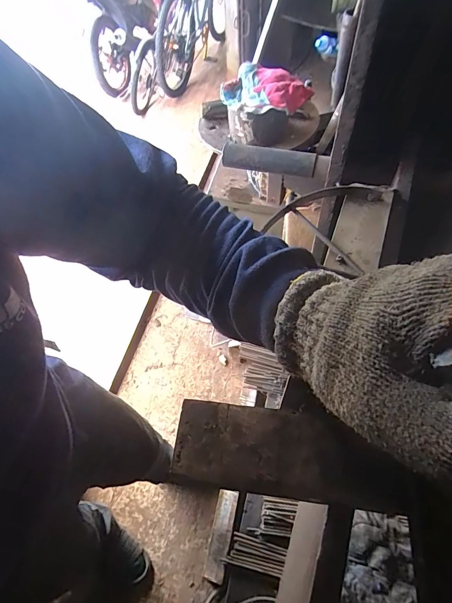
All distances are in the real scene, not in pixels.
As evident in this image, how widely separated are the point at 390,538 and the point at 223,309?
2.235 feet

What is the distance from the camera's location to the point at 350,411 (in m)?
0.154

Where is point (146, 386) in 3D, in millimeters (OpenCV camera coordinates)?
(-303, 325, 1307)

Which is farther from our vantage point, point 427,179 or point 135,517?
point 135,517

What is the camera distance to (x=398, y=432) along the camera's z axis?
0.439ft

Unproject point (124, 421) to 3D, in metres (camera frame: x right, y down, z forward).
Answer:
(-0.183, 0.217, 0.620)

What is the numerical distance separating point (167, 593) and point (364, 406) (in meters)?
1.155

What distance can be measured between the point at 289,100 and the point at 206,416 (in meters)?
0.557

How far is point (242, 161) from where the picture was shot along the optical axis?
1.675 ft

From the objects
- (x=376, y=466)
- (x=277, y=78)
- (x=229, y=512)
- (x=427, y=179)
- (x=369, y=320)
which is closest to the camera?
(x=369, y=320)

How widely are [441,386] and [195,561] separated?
3.742 ft

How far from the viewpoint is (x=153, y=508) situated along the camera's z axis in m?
1.083

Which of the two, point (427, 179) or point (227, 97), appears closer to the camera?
point (427, 179)

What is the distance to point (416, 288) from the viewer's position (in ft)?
0.465

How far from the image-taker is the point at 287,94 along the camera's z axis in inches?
23.09

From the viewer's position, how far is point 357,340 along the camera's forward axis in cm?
15.4

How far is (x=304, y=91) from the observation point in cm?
59.4

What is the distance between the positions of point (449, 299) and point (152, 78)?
287.2 centimetres

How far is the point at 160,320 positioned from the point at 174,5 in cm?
207.4

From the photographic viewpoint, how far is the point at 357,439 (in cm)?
21.9

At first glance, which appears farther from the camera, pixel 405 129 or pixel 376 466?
pixel 405 129

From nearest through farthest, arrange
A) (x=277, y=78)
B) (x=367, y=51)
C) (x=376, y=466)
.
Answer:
(x=376, y=466) → (x=367, y=51) → (x=277, y=78)

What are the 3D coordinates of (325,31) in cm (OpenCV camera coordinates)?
(51.7, -140.4, 177.4)
